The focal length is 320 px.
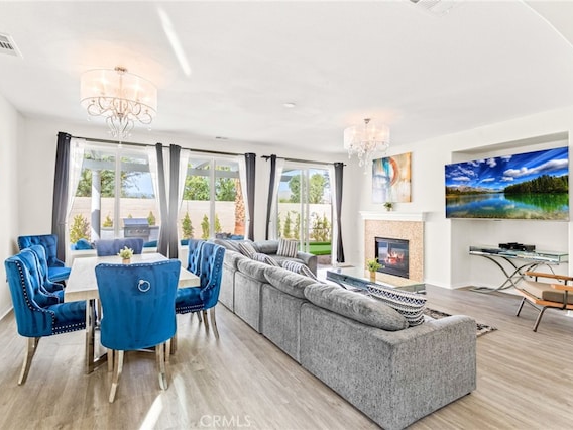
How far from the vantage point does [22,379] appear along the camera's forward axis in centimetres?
247

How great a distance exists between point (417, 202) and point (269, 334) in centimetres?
465

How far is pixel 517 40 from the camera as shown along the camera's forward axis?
2.72 m

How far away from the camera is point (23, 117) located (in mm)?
4924

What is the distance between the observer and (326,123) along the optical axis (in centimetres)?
526

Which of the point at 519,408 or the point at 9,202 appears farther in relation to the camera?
the point at 9,202

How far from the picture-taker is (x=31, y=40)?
270 cm

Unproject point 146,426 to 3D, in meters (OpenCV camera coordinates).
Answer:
(-0.90, 1.36, 2.02)

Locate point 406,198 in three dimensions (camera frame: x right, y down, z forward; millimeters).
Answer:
(2551, -356, 6809)

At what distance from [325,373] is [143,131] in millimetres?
5239

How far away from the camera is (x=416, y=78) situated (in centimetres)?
348

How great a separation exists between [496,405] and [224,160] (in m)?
5.95

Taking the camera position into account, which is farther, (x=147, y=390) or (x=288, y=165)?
(x=288, y=165)

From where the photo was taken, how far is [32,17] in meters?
2.38

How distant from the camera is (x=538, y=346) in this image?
10.9 ft

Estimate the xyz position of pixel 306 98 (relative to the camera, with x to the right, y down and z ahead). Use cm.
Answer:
(25, -151, 411)

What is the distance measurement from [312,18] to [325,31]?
214 mm

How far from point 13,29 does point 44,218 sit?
11.6 ft

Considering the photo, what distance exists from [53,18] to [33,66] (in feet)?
3.69

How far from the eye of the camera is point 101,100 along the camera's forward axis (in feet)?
10.6

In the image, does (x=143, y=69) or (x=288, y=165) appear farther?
(x=288, y=165)

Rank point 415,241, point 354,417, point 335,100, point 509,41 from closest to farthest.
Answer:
point 354,417 → point 509,41 → point 335,100 → point 415,241

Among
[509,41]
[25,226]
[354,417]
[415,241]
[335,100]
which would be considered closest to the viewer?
[354,417]
